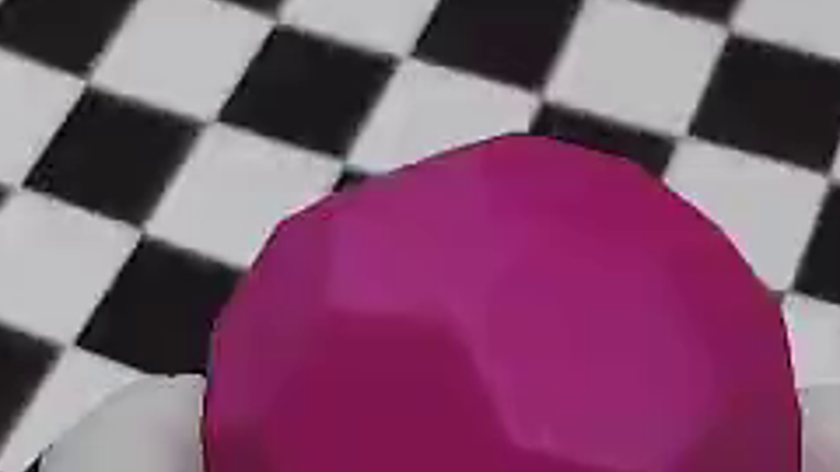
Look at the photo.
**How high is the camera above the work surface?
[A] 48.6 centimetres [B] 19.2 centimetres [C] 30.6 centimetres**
B

